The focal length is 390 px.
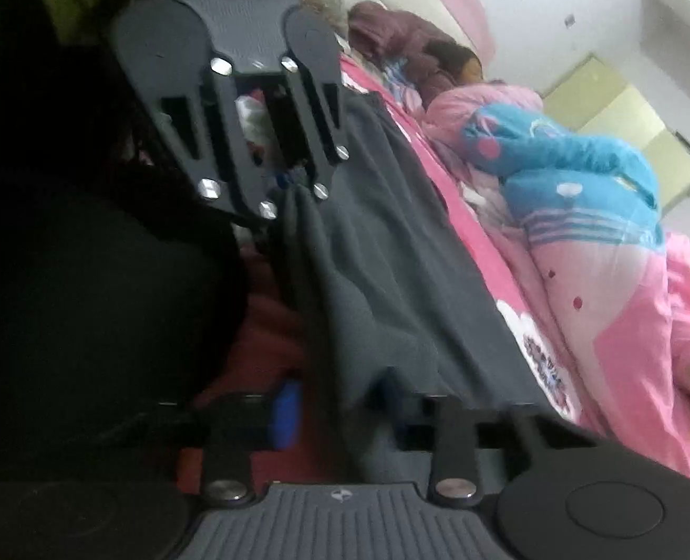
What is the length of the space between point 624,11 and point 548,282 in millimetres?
2395

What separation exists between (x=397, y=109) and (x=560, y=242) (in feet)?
1.821

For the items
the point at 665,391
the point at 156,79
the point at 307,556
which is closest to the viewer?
the point at 307,556

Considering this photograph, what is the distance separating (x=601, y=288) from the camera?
521 millimetres

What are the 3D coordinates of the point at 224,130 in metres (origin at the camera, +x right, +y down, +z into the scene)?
(-0.044, -0.055, 0.131)

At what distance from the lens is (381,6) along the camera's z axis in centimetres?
104.7

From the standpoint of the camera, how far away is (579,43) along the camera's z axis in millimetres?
1747

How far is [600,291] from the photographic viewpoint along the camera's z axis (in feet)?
1.706

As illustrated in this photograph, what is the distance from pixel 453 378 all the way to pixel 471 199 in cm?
69.3

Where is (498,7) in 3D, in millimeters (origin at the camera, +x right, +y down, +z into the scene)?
(716, -1273, 1395)

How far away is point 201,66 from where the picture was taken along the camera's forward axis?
0.124 meters

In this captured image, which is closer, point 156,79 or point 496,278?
point 156,79

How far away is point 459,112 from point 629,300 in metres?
0.703

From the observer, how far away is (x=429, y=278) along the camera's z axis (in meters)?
0.256

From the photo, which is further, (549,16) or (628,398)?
(549,16)

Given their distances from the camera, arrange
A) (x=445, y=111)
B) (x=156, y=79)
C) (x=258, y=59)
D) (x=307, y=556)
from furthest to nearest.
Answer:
(x=445, y=111), (x=258, y=59), (x=156, y=79), (x=307, y=556)

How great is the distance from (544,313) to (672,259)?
356 mm

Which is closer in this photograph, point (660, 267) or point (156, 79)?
point (156, 79)

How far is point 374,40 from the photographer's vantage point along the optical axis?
39.76 inches

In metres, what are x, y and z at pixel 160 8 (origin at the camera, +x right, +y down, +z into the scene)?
(-0.067, -0.100, 0.106)

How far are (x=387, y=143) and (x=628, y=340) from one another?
0.450 m

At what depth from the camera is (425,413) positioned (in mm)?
99

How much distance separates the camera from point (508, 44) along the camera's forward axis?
1.623 metres
